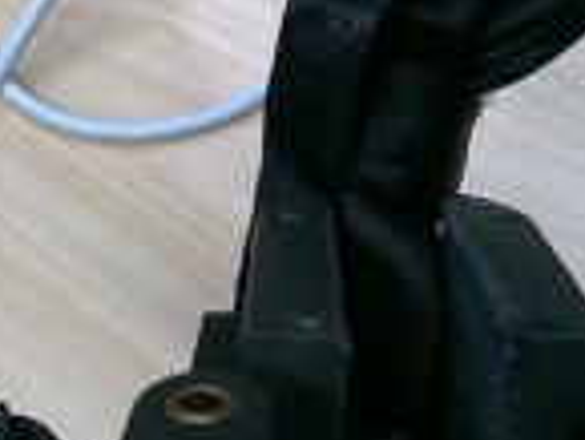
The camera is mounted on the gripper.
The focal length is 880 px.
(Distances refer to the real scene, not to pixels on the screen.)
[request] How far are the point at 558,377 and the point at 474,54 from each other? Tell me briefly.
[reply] About 3.9 centimeters.
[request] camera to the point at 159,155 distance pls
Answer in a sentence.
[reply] I'd say 24.5 centimeters.
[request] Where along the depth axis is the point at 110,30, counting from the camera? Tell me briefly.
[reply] 26.3 centimeters.
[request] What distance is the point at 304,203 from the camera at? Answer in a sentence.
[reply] I'd say 9.8 centimeters.
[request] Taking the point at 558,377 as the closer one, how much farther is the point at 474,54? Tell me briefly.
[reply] by 2.4 centimeters
